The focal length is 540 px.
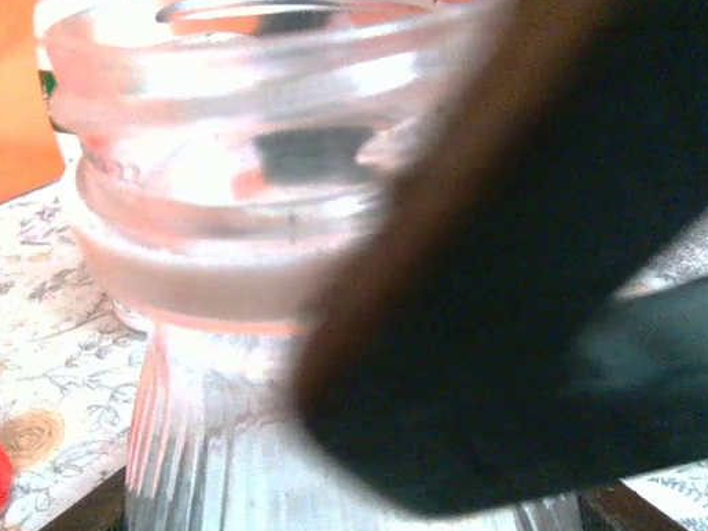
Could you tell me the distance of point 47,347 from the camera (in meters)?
0.307

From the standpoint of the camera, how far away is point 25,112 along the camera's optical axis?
1.645 feet

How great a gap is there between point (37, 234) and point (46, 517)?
0.263 meters

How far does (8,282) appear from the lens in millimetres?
362

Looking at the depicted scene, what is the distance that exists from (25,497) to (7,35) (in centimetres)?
42.5

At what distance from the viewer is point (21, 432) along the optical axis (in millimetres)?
256

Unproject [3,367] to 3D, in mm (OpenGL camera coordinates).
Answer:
(-195, -57, -294)

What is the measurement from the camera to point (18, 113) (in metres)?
0.497

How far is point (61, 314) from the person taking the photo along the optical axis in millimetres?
332

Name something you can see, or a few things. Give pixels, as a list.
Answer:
- short clear bottle (282, 196)

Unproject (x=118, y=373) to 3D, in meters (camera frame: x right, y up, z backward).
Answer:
(-0.127, -0.058, -0.287)

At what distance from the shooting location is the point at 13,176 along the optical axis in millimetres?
509

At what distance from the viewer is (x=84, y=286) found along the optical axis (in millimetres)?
355
